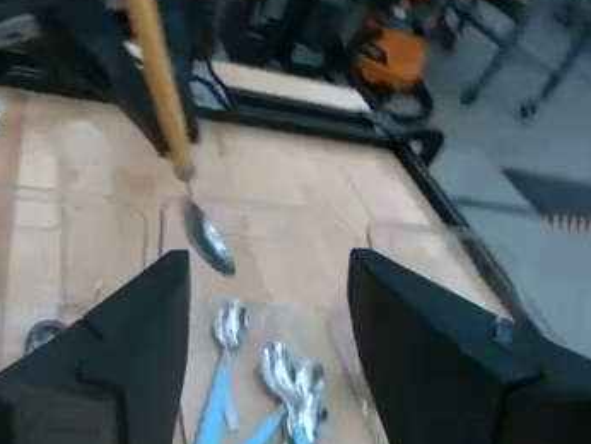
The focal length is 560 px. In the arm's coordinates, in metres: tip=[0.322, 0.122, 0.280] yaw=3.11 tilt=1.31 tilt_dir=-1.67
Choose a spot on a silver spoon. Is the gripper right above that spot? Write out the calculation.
Silver spoon: at (233, 318)
Going straight down, the gripper lands: below the image
Offset right in the image ≈ 0.075 m
Offset up in the image ≈ 0.227 m
Image right, in the arm's axes = (cos(yaw), sin(yaw)) = (cos(3.11), sin(3.11)) = (-1.000, 0.032)
Image up, in the arm's axes = (-sin(yaw), cos(yaw)) = (-0.032, -1.000)
Move = offset right · image right + offset up · image up = 0.075 · (-1.000, 0.032) + 0.227 · (-0.032, -1.000) = (-0.082, -0.225) m
Target = tip + move = (0.322, 0.122) + (-0.082, -0.225) = (0.240, -0.103) m
Length of the move = √((-0.082)² + (-0.225)²) = 0.239 m
Lined up (within 0.02 m)? 0.239 ≥ 0.02, so no
